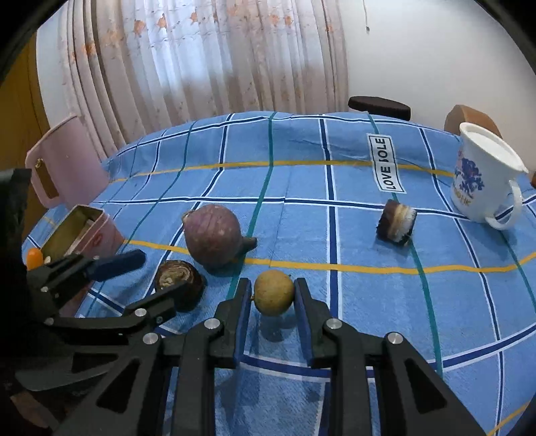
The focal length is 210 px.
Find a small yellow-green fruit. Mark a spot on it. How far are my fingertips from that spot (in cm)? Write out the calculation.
Where the fingertips would meet: pixel (271, 287), depth ≈ 12.9 cm
Small yellow-green fruit: pixel (272, 297), depth ≈ 10.4 cm
Ahead = object depth - fingertip depth = 10.4 - 12.9 = -2.5 cm
Right of the fingertips ≈ 0.0 cm
Down from the fingertips ≈ -0.2 cm
Distance = √(ahead² + right² + down²) = √((-2.5)² + 0.0² + (-0.2)²) = 2.5 cm
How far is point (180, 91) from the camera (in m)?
0.886
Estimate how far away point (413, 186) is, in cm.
21.2
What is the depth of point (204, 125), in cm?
31.8
